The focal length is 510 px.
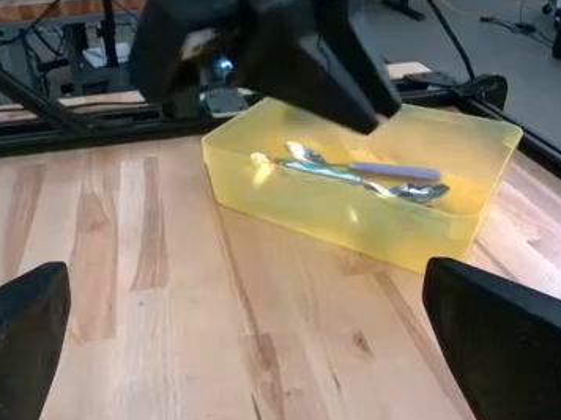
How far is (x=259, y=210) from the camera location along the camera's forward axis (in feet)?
1.61

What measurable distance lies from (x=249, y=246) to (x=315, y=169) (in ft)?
0.45

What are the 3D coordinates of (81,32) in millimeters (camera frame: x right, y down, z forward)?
(-903, -809, 2230)

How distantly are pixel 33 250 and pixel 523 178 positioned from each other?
0.49 m

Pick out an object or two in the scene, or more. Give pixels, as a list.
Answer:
- yellow bin [355,180]

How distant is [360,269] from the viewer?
0.44 meters

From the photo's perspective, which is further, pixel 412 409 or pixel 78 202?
pixel 78 202

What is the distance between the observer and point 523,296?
0.299ft

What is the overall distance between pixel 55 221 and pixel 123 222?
7.0 centimetres

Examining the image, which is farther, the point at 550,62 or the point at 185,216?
the point at 550,62

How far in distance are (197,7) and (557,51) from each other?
3.85 meters

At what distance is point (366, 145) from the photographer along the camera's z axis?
60.3cm

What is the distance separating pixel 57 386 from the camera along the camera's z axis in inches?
12.96

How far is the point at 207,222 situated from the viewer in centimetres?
49.1

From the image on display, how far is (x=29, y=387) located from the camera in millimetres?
84

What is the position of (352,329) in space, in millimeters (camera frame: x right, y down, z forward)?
(50, 86, 382)

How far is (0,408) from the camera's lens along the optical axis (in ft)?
0.24

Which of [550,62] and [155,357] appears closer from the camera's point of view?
[155,357]
